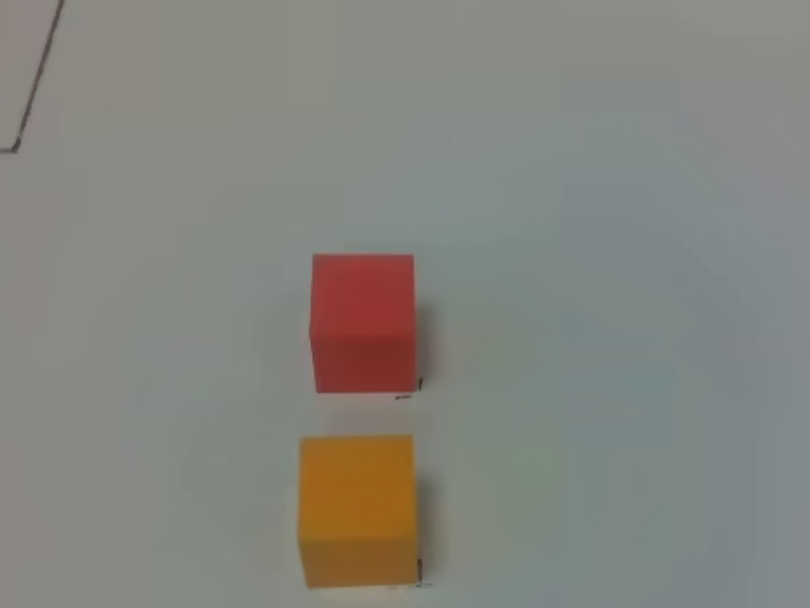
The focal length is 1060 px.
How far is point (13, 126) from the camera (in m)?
0.526
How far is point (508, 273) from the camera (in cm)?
48.3
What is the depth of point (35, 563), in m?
0.391
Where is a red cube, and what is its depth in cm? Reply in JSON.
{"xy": [360, 324], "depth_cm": 41.1}
